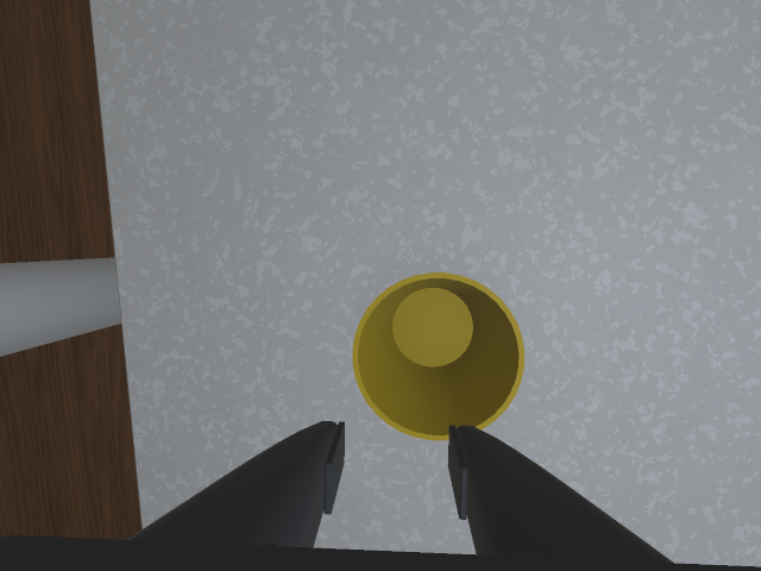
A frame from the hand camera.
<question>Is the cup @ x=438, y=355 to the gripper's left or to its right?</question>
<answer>right</answer>
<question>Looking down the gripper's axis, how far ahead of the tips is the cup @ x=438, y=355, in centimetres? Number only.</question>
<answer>19.7</answer>
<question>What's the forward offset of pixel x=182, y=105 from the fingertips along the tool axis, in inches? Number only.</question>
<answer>8.2</answer>
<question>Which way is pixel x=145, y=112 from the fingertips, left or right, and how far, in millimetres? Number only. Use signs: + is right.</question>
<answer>-185</answer>
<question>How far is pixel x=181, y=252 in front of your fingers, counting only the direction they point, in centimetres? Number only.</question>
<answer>20.9</answer>
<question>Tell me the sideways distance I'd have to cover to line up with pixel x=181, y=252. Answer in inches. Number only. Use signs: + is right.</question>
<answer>-6.4</answer>
